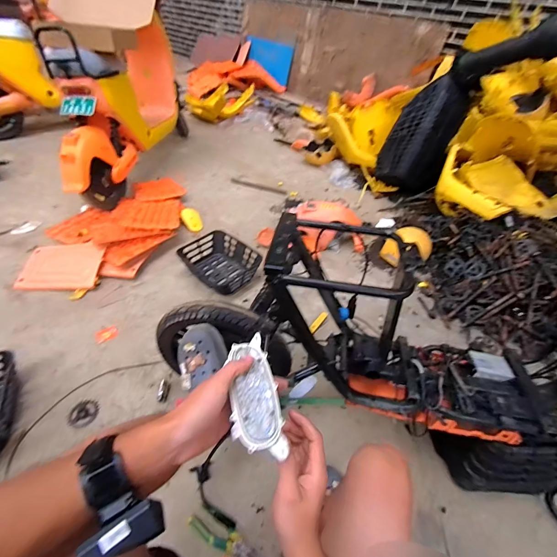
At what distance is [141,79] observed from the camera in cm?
205.4

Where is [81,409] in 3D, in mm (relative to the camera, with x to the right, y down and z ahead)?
(-618, 409, 954)

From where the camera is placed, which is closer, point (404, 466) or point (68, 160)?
point (404, 466)

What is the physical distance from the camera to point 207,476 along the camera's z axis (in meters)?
0.838

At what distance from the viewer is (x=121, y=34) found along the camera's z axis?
1.410 m

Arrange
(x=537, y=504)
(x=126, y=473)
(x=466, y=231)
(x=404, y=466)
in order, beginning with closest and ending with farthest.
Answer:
(x=126, y=473)
(x=404, y=466)
(x=537, y=504)
(x=466, y=231)

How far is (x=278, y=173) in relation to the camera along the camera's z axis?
2.202m

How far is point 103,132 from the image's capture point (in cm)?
149.1

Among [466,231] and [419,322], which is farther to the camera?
[466,231]

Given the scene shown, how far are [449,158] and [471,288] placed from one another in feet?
2.502

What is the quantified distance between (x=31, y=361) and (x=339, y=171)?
2046 millimetres

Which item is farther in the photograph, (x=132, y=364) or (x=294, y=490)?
(x=132, y=364)

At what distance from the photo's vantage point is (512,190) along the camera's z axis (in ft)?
5.646

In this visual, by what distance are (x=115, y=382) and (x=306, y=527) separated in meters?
0.909

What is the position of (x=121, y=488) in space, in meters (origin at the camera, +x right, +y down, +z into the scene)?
(-0.148, 0.198, 0.287)

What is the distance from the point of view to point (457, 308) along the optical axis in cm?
128.7

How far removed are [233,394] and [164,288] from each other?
3.628ft

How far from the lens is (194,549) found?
718mm

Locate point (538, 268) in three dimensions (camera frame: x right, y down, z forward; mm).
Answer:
(1150, -43, 1346)

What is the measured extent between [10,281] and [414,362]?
1.566 metres

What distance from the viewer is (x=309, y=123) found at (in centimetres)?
266.0

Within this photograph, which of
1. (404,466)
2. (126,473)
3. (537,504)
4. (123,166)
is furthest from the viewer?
(123,166)

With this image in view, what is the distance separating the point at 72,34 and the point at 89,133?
1.256 feet
